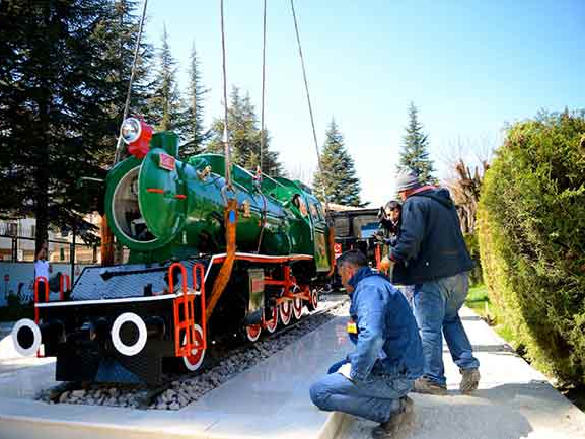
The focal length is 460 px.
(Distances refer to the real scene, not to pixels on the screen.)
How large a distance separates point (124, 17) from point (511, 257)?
76.6ft

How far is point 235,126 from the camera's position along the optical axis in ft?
120

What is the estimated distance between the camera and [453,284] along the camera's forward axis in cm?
401

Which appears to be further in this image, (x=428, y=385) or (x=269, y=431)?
(x=428, y=385)

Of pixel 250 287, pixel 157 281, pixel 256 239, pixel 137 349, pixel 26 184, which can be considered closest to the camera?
pixel 137 349

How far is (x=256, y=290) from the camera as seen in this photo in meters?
5.37

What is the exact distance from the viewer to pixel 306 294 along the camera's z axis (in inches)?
357

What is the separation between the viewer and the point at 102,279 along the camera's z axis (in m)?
4.44

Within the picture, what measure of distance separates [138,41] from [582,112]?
442 centimetres

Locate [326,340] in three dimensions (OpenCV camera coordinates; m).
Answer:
(0.49, 1.74, 6.60)

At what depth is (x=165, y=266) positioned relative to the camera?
14.3 feet

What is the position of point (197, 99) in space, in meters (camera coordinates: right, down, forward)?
(-7.08, -8.87, 33.81)

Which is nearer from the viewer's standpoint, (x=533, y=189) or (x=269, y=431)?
(x=269, y=431)

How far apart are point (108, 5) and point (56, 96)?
17.1 feet

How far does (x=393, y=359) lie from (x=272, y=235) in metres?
4.24

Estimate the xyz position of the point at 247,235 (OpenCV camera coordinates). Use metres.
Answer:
(-0.60, 0.22, 6.14)

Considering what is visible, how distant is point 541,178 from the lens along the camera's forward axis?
3853 mm

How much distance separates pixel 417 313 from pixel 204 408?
1.97m

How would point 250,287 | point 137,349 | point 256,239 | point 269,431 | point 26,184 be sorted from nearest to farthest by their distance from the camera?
point 269,431, point 137,349, point 250,287, point 256,239, point 26,184

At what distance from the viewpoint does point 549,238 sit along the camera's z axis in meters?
3.82

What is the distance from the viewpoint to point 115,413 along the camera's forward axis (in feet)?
11.5

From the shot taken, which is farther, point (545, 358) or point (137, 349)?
point (545, 358)

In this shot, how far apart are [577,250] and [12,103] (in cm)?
1305
